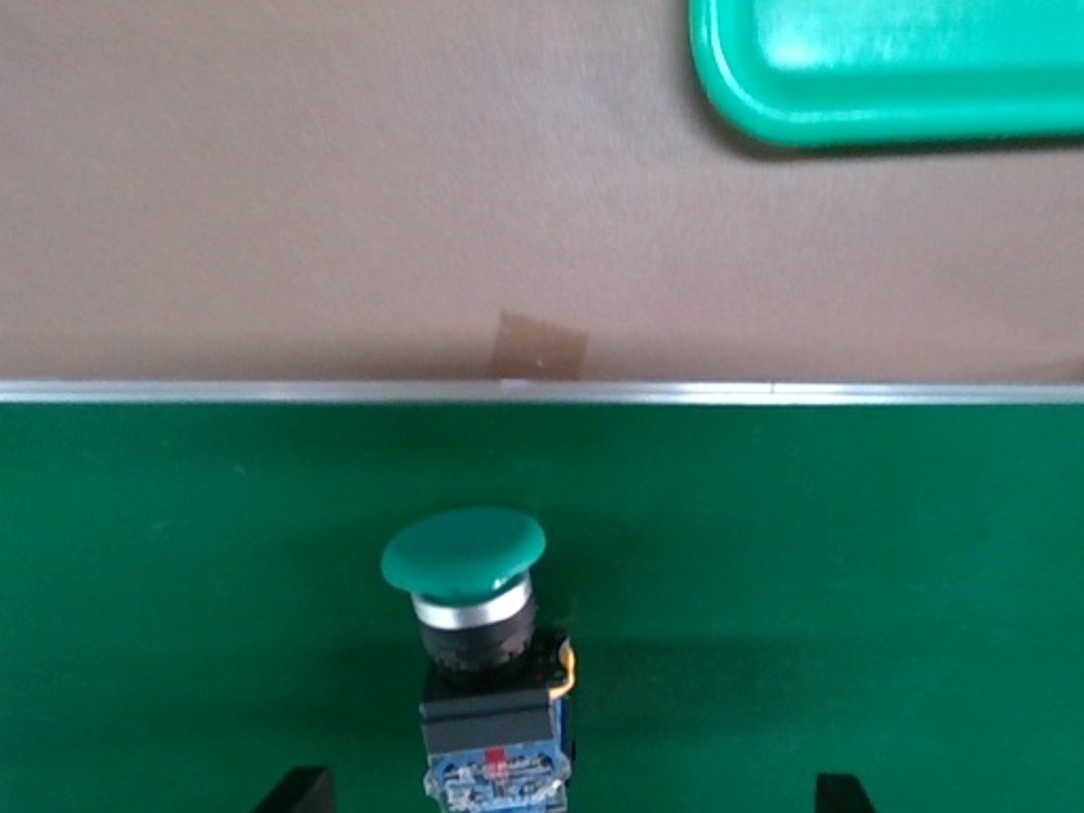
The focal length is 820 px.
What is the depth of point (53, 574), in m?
0.208
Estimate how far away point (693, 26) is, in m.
0.223
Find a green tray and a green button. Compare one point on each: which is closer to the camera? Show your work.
Green tray: at (807, 64), depth ≈ 24.5 cm
Green button: at (458, 557), depth ≈ 19.1 cm
Comparison: 19.1 < 24.5
Answer: green button
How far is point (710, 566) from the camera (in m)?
0.219
